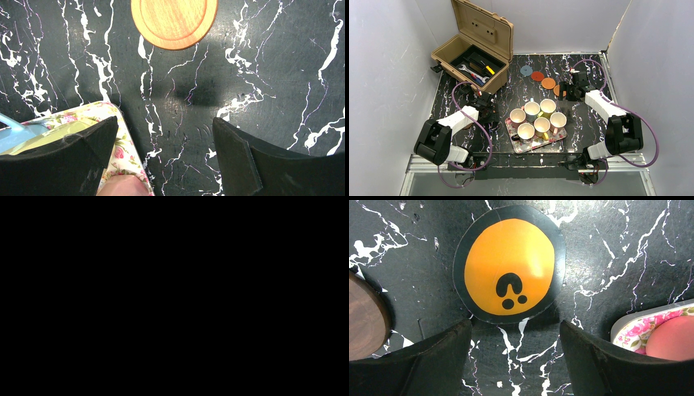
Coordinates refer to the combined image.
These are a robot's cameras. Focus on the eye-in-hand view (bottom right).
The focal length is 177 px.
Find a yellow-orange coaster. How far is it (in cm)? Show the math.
Position in the image: (509, 265)
Opposite edges: (453, 264), (565, 264)
Apparent span = 565 - 453 = 112 px
Actual span ~ 8.2 cm
Distance from the camera = focal length * actual span / apparent span = 177 * 8.2 / 112 = 13.0 cm
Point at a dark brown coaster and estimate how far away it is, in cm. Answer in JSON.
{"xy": [363, 318], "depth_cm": 13.4}
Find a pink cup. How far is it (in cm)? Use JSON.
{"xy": [672, 338], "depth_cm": 14.7}
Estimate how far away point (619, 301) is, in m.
0.151
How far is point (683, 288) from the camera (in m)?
0.150
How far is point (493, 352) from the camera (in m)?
0.167
